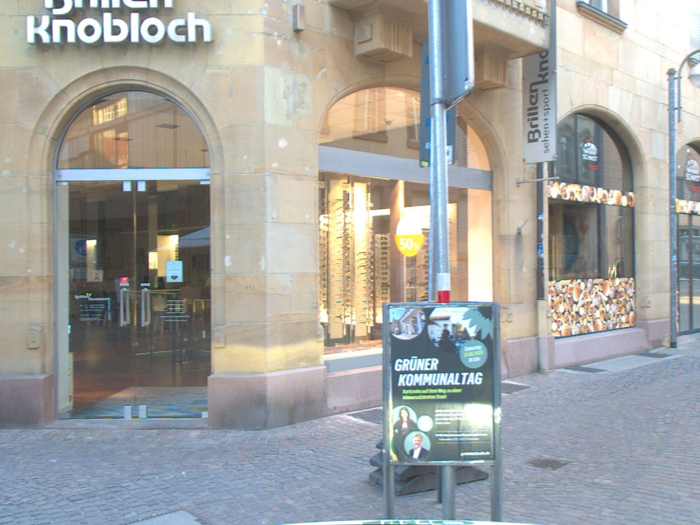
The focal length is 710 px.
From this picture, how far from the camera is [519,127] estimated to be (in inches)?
364

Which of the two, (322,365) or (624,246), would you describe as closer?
(322,365)

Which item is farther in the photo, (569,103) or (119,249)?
(119,249)

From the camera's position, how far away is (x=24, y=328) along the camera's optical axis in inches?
259

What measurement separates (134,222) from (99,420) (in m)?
18.7

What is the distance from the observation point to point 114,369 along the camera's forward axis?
10.3 metres

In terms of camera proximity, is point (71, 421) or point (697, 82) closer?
point (71, 421)

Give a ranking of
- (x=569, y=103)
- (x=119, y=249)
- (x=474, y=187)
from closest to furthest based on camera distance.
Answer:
(x=474, y=187) → (x=569, y=103) → (x=119, y=249)

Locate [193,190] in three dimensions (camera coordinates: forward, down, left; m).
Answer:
(19.32, -1.85, 4.23)

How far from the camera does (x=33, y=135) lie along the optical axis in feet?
21.6

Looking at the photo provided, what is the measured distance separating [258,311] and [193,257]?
616 inches

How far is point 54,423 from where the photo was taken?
666cm

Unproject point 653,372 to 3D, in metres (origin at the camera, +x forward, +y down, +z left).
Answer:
(9.40, 1.42, -4.11)

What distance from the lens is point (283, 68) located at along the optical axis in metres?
6.63

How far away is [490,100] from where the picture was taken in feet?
29.0

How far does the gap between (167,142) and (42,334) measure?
4.00 metres

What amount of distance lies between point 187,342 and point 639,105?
878cm

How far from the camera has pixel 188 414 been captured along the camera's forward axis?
23.0 ft

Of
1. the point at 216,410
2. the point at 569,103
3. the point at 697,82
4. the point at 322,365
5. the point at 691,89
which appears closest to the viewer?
the point at 216,410

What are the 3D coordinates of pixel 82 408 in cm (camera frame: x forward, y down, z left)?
(738, 143, 274)

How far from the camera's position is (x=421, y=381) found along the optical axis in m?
4.05

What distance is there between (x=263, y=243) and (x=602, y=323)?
6805mm

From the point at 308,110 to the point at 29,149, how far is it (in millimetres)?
2577
